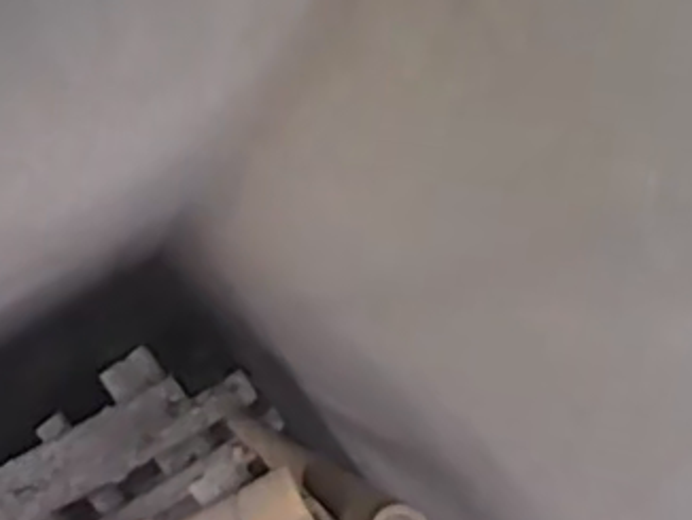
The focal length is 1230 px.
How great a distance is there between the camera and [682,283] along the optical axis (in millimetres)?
696

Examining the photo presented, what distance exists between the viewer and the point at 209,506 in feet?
5.175

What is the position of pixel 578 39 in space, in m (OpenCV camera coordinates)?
(0.112, -0.106, 0.625)

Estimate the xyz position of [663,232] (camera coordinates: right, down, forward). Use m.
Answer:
(0.167, -0.013, 0.674)

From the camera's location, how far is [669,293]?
0.720 metres

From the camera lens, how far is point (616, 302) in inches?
31.90

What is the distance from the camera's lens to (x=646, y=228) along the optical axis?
0.687 meters

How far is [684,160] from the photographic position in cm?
61.8

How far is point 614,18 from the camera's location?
0.578 meters

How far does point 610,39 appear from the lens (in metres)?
0.597

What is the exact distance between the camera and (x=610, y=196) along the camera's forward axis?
702 millimetres
